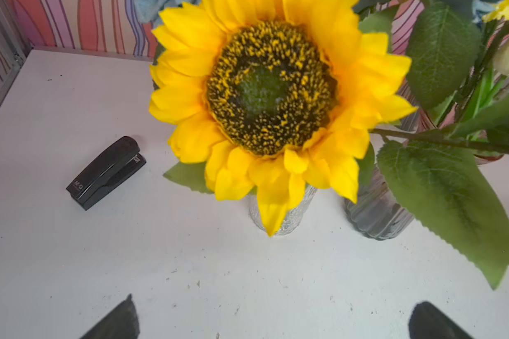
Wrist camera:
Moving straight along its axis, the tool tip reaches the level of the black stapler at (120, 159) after 28 centimeters.
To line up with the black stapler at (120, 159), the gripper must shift left.
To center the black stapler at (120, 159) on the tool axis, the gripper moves 21 centimeters left and 8 centimeters down.
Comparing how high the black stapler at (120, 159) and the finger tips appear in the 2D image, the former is higher.
